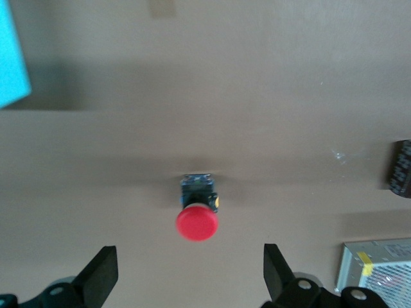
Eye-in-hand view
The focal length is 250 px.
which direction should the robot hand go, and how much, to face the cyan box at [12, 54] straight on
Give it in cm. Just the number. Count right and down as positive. [-17.0, -15.1]
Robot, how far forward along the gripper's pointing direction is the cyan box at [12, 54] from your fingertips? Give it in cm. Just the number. 7.8
